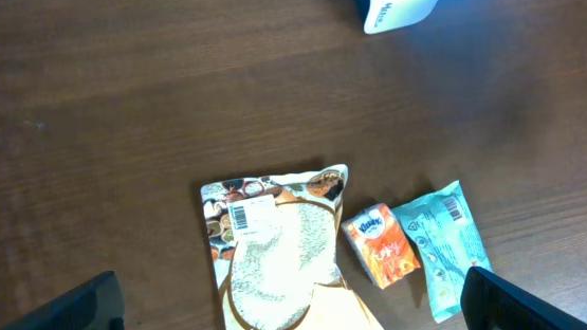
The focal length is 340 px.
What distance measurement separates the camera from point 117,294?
0.309 feet

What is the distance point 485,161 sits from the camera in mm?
406

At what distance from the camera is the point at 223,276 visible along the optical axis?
34.9cm

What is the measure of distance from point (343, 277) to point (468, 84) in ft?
0.923

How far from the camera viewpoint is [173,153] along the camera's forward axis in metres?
0.372

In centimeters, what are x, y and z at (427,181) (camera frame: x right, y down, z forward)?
(15.5, 1.9, 39.5)

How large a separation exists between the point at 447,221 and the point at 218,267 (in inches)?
9.50

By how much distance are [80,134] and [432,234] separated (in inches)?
15.20

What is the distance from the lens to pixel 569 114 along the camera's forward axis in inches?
16.85

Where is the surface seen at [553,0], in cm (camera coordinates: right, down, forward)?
(35.0, -22.1, 45.7)

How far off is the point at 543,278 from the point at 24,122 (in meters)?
0.600

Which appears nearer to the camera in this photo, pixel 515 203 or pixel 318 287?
pixel 318 287

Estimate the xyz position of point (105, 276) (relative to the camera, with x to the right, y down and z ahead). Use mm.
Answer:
(-49, 29, 88)

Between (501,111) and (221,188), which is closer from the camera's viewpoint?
(221,188)

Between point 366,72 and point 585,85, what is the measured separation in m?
0.291

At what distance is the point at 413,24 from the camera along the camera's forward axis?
1.407 feet

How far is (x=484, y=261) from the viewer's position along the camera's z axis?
354mm

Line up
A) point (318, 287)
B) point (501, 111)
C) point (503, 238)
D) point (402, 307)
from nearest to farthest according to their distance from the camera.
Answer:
1. point (318, 287)
2. point (402, 307)
3. point (503, 238)
4. point (501, 111)

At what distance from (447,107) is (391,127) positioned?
0.077 m

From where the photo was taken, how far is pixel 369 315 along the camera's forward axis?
33.9 centimetres

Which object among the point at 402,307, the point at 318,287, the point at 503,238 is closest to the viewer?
the point at 318,287

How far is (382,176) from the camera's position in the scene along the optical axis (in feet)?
1.281
